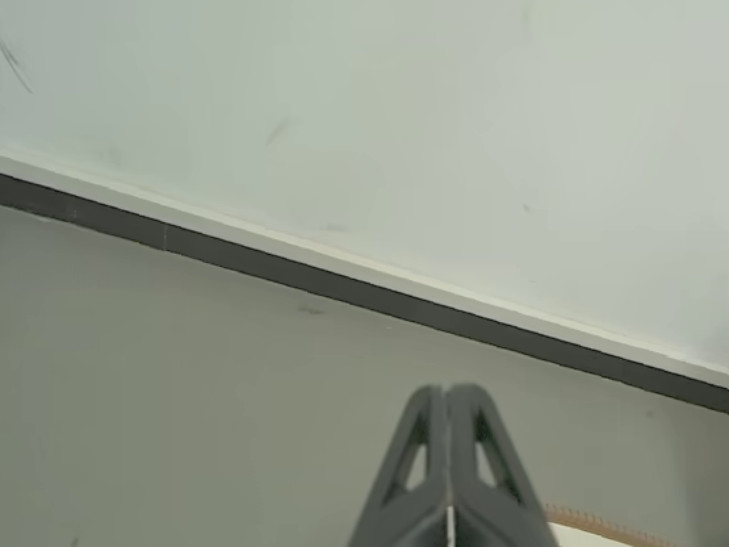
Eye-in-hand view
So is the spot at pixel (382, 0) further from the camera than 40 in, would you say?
Nope
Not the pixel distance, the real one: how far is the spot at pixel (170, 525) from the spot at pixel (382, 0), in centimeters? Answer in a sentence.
Taking depth into account, the spot at pixel (170, 525) and the spot at pixel (382, 0) are 50.6 cm apart.
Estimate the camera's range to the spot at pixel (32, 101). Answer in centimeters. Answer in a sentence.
From the lens, the spot at pixel (32, 101) is about 73.4 cm away.
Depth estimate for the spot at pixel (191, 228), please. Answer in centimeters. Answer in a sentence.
The spot at pixel (191, 228) is at a depth of 78.1 cm.
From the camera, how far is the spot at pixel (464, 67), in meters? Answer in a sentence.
From the viewpoint of this photo, the spot at pixel (464, 67) is 0.648 m away.
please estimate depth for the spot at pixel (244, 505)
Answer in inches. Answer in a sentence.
The distance between the lens and the spot at pixel (244, 505) is 22.7 in.
